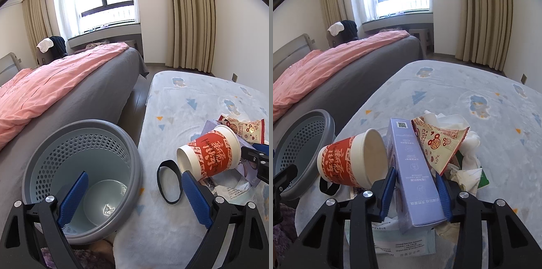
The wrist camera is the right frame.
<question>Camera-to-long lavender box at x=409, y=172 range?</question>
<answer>11.4cm.</answer>
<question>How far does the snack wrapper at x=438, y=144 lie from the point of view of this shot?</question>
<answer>12.2cm.</answer>
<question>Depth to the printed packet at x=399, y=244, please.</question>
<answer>9.5cm.</answer>
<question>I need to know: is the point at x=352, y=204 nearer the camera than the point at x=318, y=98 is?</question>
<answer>Yes.</answer>
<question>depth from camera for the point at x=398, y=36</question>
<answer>72.7cm.</answer>
